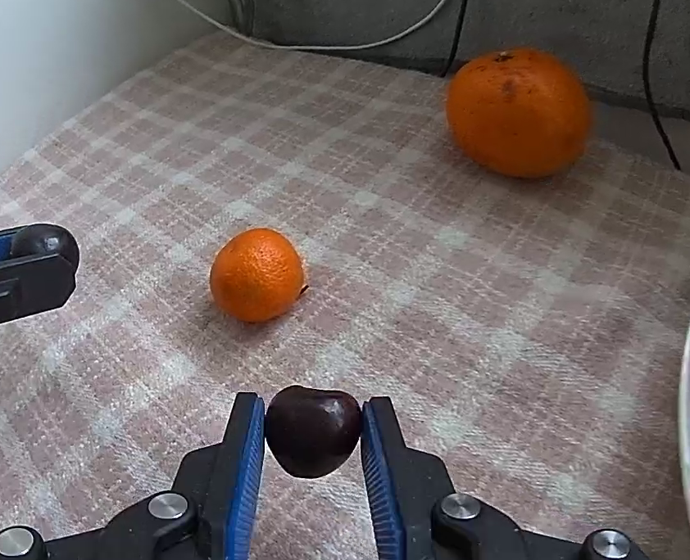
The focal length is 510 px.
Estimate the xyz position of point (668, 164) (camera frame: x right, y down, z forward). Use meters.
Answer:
(0.190, -0.067, 0.246)

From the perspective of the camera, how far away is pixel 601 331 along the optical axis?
0.18 meters

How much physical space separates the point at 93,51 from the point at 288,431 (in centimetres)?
36.5

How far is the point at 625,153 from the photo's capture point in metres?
0.25

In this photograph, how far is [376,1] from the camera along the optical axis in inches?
12.86

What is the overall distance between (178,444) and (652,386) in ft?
0.57

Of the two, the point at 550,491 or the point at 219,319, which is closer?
the point at 550,491

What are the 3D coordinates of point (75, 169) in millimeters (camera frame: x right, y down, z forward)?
(-181, -76, 301)

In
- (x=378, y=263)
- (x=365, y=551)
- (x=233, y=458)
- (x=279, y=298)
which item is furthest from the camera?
(x=378, y=263)

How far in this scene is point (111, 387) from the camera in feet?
0.60

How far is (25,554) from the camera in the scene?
0.189 feet

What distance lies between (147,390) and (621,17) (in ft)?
1.00

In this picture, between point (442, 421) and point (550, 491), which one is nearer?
point (550, 491)

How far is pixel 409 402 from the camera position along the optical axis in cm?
17.2

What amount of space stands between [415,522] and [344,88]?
0.967ft

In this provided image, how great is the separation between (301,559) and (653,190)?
0.787 ft

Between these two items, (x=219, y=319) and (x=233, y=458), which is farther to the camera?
(x=219, y=319)

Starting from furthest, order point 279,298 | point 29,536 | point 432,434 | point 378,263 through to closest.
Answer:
point 378,263, point 279,298, point 432,434, point 29,536

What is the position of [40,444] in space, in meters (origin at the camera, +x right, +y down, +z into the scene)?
(-0.121, 0.067, 0.168)

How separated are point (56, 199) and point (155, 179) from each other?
0.232 feet

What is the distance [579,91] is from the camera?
0.21 metres

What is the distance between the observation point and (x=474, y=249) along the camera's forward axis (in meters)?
0.21

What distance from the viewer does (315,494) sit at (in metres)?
0.15
